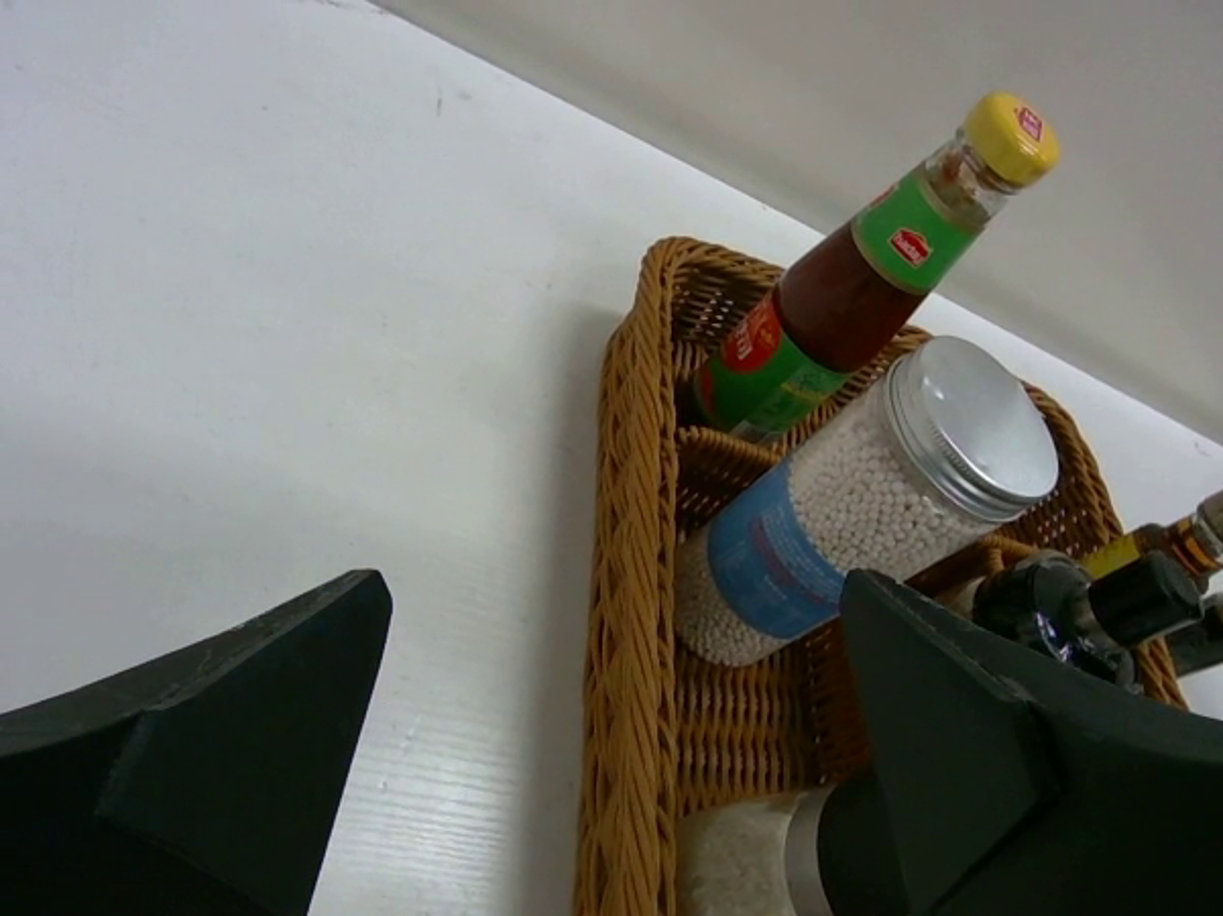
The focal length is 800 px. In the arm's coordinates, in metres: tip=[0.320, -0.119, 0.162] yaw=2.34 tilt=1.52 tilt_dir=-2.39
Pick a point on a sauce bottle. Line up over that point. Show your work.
Sauce bottle: pixel (851, 294)
Going straight down, the gripper lands at: (402, 793)
Gap right in the image ~ 0.108 m
Gap up in the image ~ 0.169 m
Image right, in the arm's axes = (cos(yaw), sin(yaw)) = (cos(2.34), sin(2.34)) = (-0.696, 0.718)
Image up, in the arm's axes = (-sin(yaw), cos(yaw)) = (-0.718, -0.696)
Move = gap right * image right + gap up * image up = 0.108 * (-0.696, 0.718) + 0.169 * (-0.718, -0.696) = (-0.197, -0.040) m
Target = tip + move = (0.320, -0.119) + (-0.197, -0.040) = (0.123, -0.159) m
Length of the move = sqrt((-0.197)**2 + (-0.040)**2) = 0.201 m
Lined up before moving (within 0.02 m)? 0.201 >= 0.02, so no
